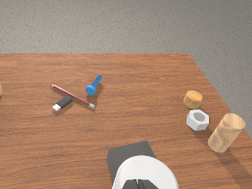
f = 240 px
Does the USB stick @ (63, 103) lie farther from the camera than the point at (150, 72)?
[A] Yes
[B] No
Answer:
[B]
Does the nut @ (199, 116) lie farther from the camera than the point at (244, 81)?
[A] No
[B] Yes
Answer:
[A]
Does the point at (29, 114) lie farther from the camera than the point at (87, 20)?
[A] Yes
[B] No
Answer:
[B]
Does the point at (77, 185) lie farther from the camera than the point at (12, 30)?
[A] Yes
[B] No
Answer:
[B]
